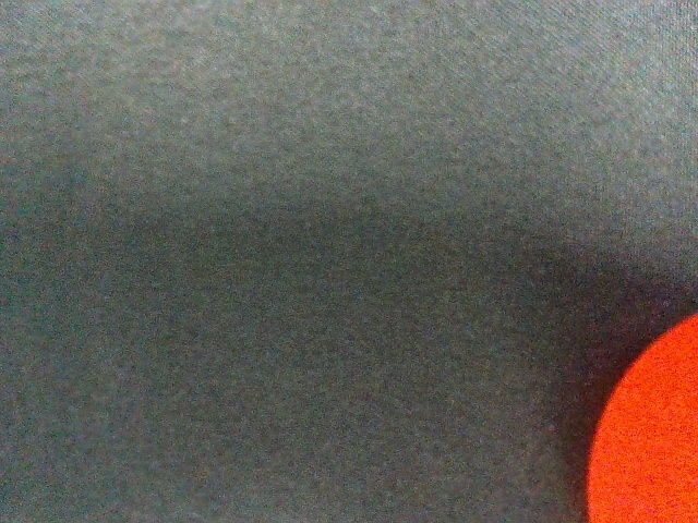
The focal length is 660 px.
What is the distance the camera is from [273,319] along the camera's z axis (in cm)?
11.0

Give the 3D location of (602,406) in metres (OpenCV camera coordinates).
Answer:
(0.041, 0.023, 0.108)

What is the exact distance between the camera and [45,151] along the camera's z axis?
0.362 ft

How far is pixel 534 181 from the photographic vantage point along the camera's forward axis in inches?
4.28

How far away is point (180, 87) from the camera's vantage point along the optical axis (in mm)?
110

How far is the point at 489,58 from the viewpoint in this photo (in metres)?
0.109

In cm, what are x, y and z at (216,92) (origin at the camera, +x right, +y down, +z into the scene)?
(-2.2, -2.8, 11.0)

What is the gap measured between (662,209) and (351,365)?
0.056 metres

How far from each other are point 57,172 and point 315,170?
0.043 meters

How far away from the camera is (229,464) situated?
110 millimetres

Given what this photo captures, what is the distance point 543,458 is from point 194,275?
0.064 meters

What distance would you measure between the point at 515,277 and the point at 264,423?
0.048 m

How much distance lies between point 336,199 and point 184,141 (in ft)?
0.088

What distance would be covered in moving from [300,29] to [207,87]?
0.018m

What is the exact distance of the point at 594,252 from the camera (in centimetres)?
10.8

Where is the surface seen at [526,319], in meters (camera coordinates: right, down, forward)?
(0.029, 0.009, 0.109)

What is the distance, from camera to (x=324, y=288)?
0.110m

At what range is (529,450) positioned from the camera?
10.9cm
